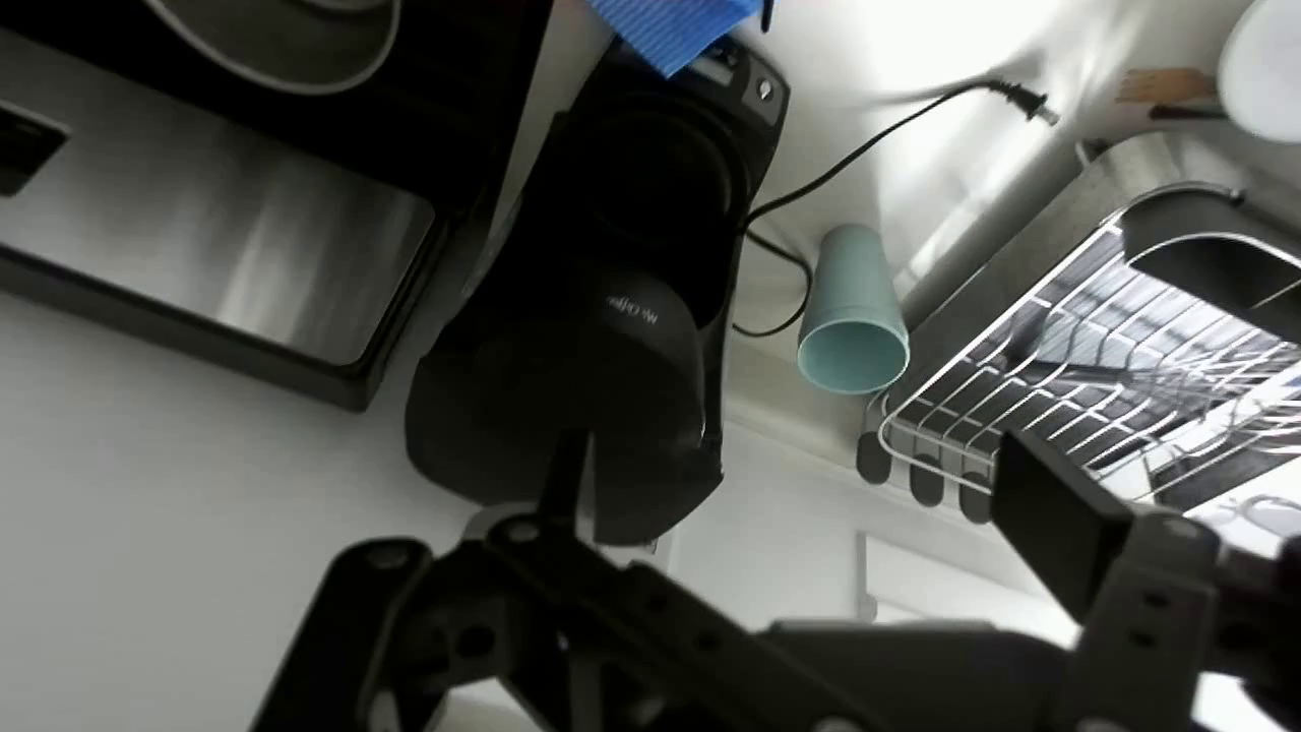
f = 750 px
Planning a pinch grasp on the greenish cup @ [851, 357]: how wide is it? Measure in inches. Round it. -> 3 inches
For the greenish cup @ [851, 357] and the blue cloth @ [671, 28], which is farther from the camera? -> The greenish cup
